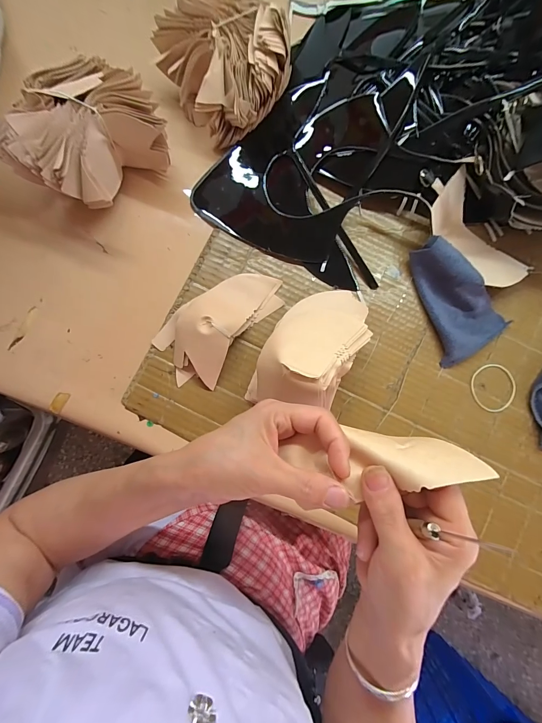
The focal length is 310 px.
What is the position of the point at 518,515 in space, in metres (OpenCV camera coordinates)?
(0.291, 0.182, 0.370)

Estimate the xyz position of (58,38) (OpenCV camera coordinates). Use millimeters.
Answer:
(-283, -430, 419)

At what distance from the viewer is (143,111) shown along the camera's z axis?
334mm

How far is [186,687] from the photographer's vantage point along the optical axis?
0.19m

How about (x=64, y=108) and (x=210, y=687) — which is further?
(x=64, y=108)

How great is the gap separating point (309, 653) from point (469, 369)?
0.42m

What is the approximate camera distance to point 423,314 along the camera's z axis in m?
0.39

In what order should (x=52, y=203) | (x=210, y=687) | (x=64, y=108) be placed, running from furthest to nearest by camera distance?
1. (x=52, y=203)
2. (x=64, y=108)
3. (x=210, y=687)

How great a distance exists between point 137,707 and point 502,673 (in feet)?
5.06

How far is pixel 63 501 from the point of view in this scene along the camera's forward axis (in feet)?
0.89

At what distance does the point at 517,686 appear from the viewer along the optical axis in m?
1.08

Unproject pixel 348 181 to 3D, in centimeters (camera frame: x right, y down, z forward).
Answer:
(9.6, -22.3, 39.0)

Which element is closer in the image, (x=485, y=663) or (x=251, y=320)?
(x=251, y=320)

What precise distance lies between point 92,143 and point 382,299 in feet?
1.20

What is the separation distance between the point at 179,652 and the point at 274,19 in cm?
57.1

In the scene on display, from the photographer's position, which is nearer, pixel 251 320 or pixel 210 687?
pixel 210 687

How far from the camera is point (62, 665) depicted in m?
0.17

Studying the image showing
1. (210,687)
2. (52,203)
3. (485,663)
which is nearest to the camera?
(210,687)

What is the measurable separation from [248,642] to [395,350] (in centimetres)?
32.3

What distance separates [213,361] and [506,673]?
1570 millimetres

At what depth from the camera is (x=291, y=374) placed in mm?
276

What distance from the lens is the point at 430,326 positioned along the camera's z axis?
15.22 inches

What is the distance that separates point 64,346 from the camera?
0.38 m
